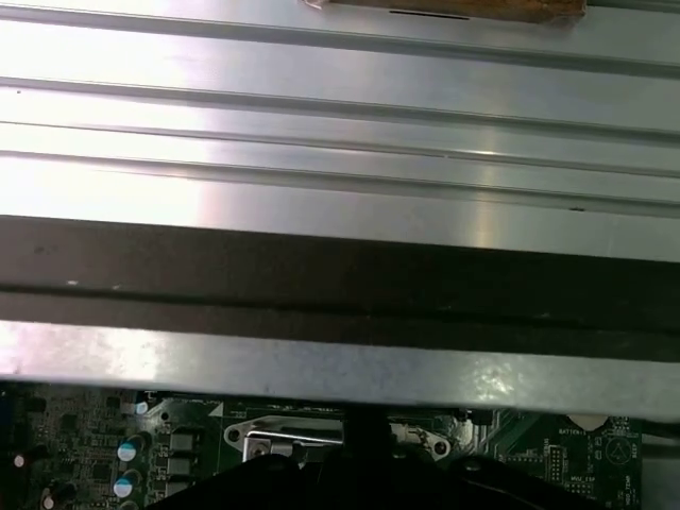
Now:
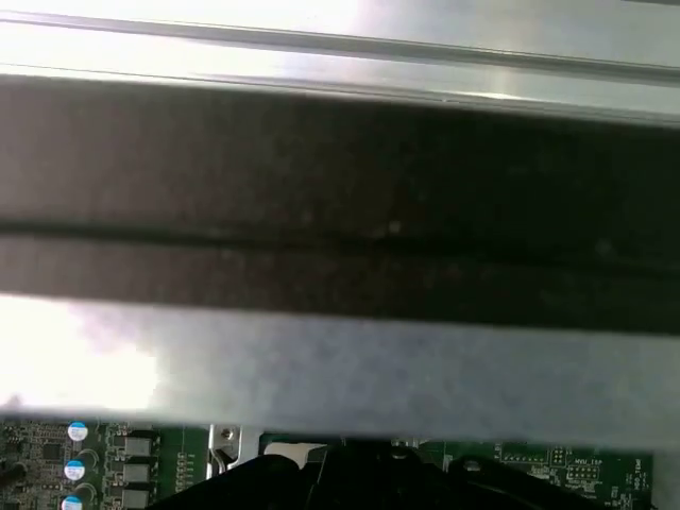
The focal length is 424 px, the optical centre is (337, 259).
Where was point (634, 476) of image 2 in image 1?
[625, 492]
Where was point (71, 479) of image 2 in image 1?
[118, 497]
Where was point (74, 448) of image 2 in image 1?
[120, 469]
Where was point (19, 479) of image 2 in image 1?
[70, 497]
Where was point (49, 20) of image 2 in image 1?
[106, 91]
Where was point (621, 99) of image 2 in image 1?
[598, 155]
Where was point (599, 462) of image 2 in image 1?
[593, 479]
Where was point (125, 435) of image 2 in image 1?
[167, 456]
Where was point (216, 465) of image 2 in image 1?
hidden
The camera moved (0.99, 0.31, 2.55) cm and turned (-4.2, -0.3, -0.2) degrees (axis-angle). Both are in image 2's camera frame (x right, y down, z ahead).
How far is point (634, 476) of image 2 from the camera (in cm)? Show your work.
In image 1: (625, 492)
Lens distortion: small
Without the rotation = (625, 492) rotated by (4.2, 0.3, 0.2) degrees = (617, 455)
Shift in y = 455 − 476 = -21 px
Pixels from centre = 455 − 259 = 196 px
Depth = (focal length × move down − pixels from centre × move ahead) ÷ shift = (424 × 0.31 − 196 × 2.55) ÷ (-21) = (131.44 − 499.8) ÷ (-21) = -368.36 ÷ (-21) = 17.5 cm
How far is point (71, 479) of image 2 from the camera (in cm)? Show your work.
In image 1: (118, 497)
Lens distortion: small
Without the rotation = (118, 497) rotated by (4.2, 0.3, 0.2) degrees = (128, 456)
Shift in x = 128 − 71 = 57 px
Pixels from centre = 128 − 337 = -209 px
Depth = (focal length × move right − pixels from centre × move ahead) ÷ shift = (424 × 0.99 − (-209) × 2.55) ÷ 57 = (419.76 − (-532.95)) ÷ 57 = 952.71 ÷ 57 = 16.7 cm
